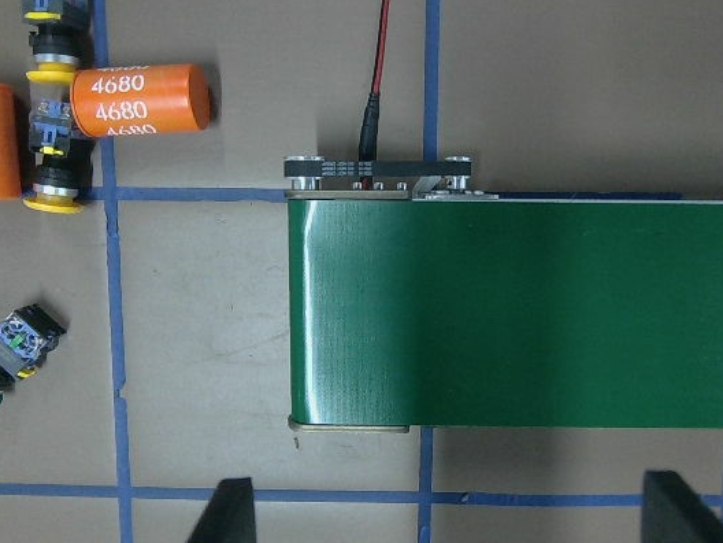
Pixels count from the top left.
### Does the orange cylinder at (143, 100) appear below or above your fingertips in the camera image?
above

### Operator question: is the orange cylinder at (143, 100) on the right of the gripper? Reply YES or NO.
NO

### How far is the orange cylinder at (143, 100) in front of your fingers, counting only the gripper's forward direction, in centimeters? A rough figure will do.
about 28 cm

